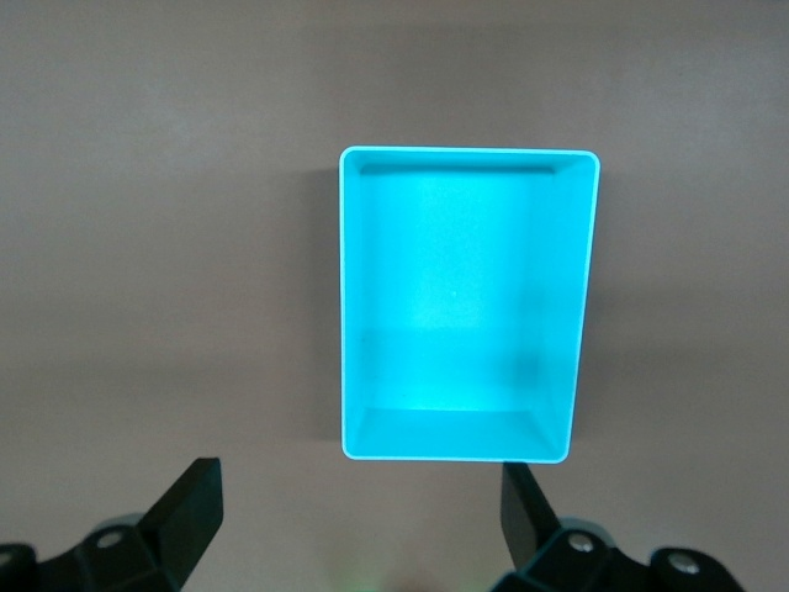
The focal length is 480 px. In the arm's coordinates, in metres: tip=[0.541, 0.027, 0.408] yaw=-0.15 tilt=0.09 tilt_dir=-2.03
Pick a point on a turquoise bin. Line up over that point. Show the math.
Turquoise bin: at (466, 241)
Where the gripper would land: (393, 282)
Error right in the image ≈ 0.082 m
Error up in the image ≈ 0.048 m
Image right, in the arm's axes = (cos(yaw), sin(yaw)) = (cos(-0.15), sin(-0.15)) = (0.989, -0.149)
Image up, in the arm's axes = (-sin(yaw), cos(yaw)) = (0.149, 0.989)
Move = error right * image right + error up * image up = 0.082 * (0.989, -0.149) + 0.048 * (0.149, 0.989) = (0.088, 0.035) m
New position = tip + move = (0.541, 0.027) + (0.088, 0.035) = (0.629, 0.062) m
Distance to move = sqrt(0.088^2 + 0.035^2) = 0.095 m
Already lined up (within 0.02 m)? 0.095 >= 0.02, so no
